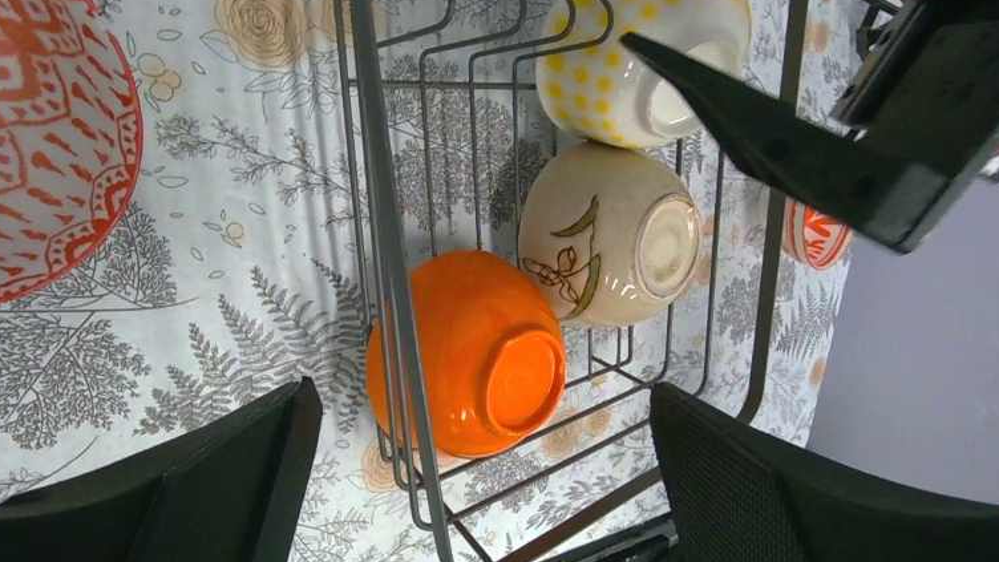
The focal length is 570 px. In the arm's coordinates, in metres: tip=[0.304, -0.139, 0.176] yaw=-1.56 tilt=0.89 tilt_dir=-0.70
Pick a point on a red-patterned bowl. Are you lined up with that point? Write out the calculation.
Red-patterned bowl: pixel (29, 97)
Going straight down, the gripper lands at: (267, 288)
Error right in the picture ~ -0.080 m
Error up in the picture ~ 0.079 m
Picture right, in the arm's axes = (cos(yaw), sin(yaw)) = (cos(-1.56), sin(-1.56)) = (0.011, -1.000)
Picture up, in the arm's axes = (-sin(yaw), cos(yaw)) = (1.000, 0.011)
Move = error right * picture right + error up * picture up = -0.080 * (0.011, -1.000) + 0.079 * (1.000, 0.011) = (0.078, 0.081) m
Target = tip + move = (0.304, -0.139) + (0.078, 0.081) = (0.382, -0.058) m
Length of the move = sqrt(0.078**2 + 0.081**2) = 0.112 m
Lined up (within 0.02 m)? 0.112 >= 0.02, so no
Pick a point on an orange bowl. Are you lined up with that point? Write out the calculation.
Orange bowl: pixel (488, 328)
Going straight down, the gripper lands at: (267, 288)
Error right in the picture ~ 0.074 m
Error up in the picture ~ -0.016 m
Picture right, in the arm's axes = (cos(yaw), sin(yaw)) = (cos(-1.56), sin(-1.56)) = (0.011, -1.000)
Picture up, in the arm's axes = (-sin(yaw), cos(yaw)) = (1.000, 0.011)
Move = error right * picture right + error up * picture up = 0.074 * (0.011, -1.000) + (-0.016) * (1.000, 0.011) = (-0.015, -0.074) m
Target = tip + move = (0.304, -0.139) + (-0.015, -0.074) = (0.289, -0.213) m
Length of the move = sqrt((-0.015)**2 + (-0.074)**2) = 0.076 m
Lined up (within 0.02 m)? 0.076 >= 0.02, so no
